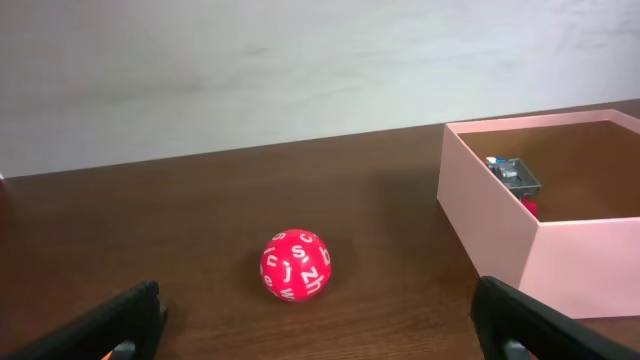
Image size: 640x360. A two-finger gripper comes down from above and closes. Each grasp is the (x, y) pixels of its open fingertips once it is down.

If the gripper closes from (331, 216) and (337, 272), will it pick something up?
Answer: No

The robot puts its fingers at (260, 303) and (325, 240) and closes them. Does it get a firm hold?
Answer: Yes

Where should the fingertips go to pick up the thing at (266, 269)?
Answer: [[247, 270], [345, 264]]

